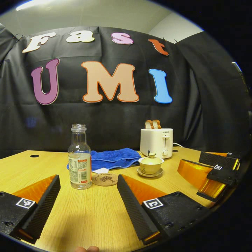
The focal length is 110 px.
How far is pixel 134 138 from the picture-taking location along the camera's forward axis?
69.8 centimetres

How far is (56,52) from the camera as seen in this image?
506mm

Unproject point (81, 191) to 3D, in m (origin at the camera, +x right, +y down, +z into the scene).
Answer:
(-0.100, 0.198, 0.230)

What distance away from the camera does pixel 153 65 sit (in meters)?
0.721

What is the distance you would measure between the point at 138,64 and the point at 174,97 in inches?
14.29

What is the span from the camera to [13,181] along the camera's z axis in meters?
0.168

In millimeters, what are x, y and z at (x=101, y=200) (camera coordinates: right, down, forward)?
(-38, 196, 202)

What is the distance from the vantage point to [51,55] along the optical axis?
0.497 meters

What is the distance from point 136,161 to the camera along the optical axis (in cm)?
45.0

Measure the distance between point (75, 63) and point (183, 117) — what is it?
2.763 feet

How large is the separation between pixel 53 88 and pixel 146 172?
0.595 metres

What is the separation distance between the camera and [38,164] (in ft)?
1.160

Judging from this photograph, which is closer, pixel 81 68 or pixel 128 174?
pixel 128 174

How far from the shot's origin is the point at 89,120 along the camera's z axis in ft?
1.989

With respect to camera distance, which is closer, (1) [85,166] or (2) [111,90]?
(1) [85,166]

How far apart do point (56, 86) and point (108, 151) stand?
0.471 m

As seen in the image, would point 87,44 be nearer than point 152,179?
No
